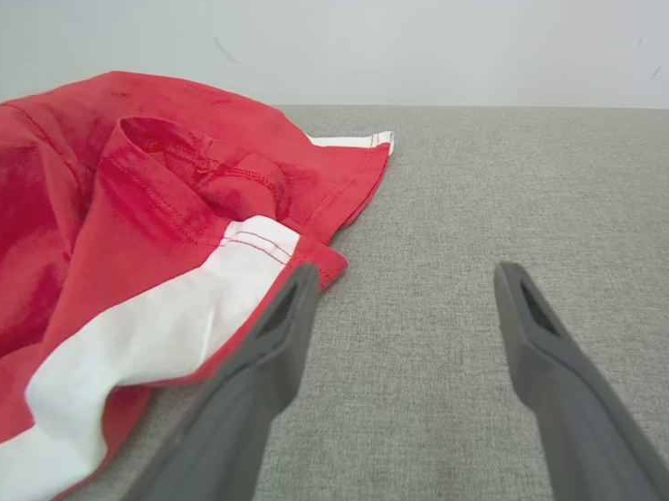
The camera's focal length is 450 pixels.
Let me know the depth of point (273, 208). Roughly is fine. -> I'd estimate 22cm.
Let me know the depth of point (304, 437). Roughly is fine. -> I'd estimate 17cm.
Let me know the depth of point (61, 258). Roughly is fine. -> I'd estimate 19cm.
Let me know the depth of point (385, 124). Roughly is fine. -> I'd estimate 37cm.
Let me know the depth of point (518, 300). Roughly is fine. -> I'd estimate 8cm.
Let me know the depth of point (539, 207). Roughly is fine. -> I'd estimate 24cm.
